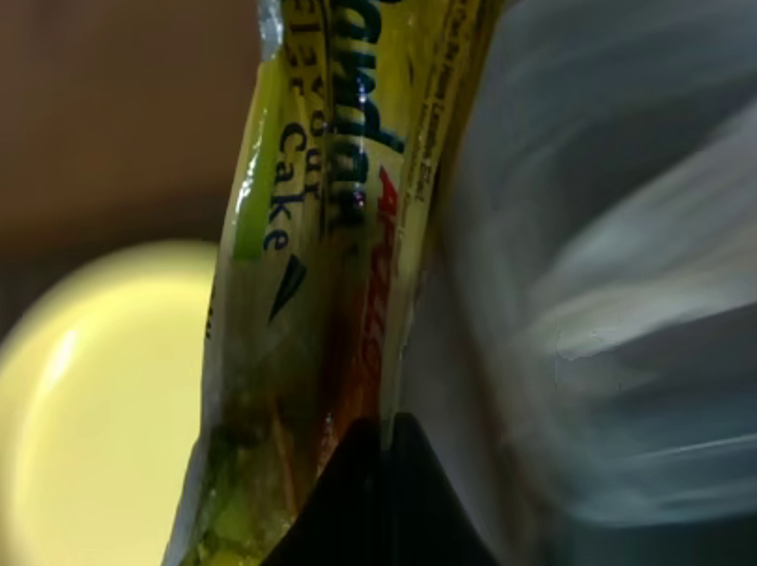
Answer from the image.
Q1. fingertips to the yellow plate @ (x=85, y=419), forward component along the approach axis only, in centimetres?
A1. 12.0 cm

Q2. Figure out whether the yellow plate lies left or right of the hand.
A2. Left

